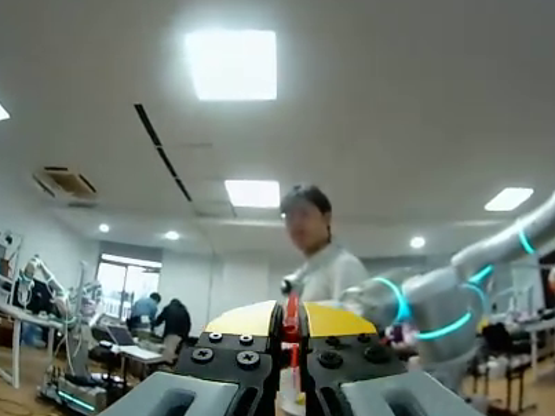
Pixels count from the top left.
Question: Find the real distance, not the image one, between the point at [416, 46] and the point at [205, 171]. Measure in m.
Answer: roughly 2.33 m

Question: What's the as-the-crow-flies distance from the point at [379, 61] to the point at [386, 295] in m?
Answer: roughly 1.73 m

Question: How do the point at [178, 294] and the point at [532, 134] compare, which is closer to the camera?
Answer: the point at [532, 134]

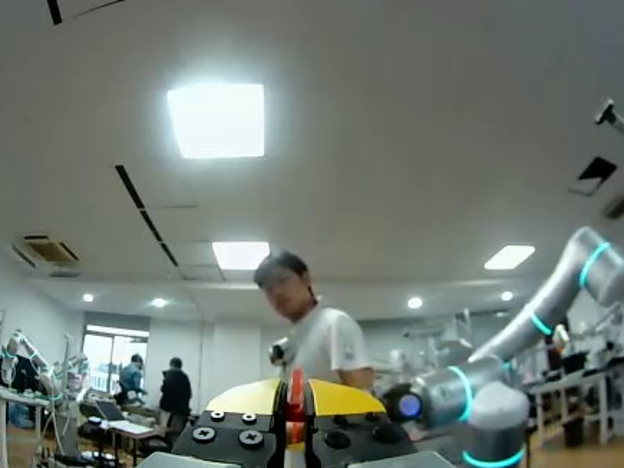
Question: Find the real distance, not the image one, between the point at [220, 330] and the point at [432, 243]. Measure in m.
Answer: roughly 3.59 m

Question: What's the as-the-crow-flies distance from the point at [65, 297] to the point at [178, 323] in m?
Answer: roughly 2.19 m

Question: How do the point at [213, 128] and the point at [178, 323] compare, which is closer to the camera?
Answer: the point at [213, 128]

